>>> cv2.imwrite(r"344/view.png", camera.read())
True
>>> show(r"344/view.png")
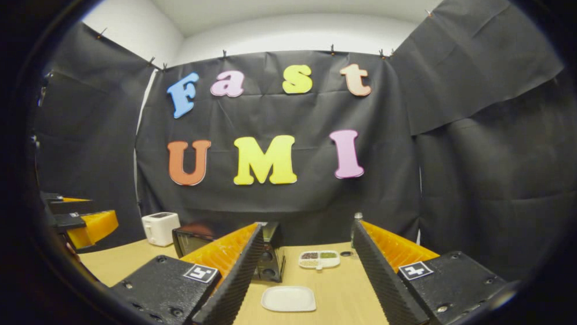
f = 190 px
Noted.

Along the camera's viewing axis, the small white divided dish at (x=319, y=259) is 0.64 meters out.
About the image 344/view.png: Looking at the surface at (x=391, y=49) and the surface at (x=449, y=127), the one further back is the surface at (x=391, y=49).
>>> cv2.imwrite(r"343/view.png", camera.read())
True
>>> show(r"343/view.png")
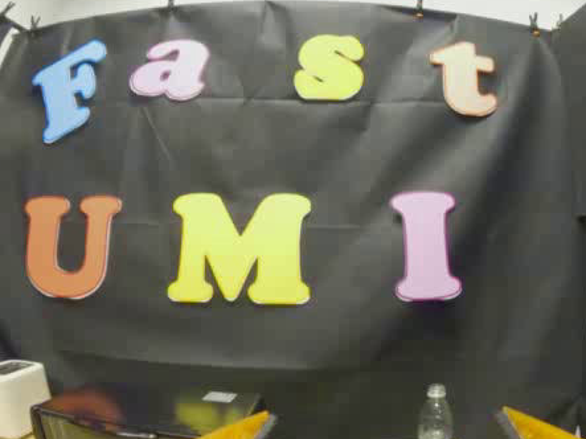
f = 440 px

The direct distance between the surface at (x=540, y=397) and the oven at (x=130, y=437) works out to 0.99 meters.
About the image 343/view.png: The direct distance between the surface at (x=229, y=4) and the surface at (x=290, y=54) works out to 0.32 meters.
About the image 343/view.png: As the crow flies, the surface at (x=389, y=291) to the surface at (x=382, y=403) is 0.32 meters.
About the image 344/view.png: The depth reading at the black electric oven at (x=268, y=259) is 0.47 meters.
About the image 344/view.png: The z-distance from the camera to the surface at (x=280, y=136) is 1.06 meters.
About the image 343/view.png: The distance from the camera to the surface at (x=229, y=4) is 1.21 meters.
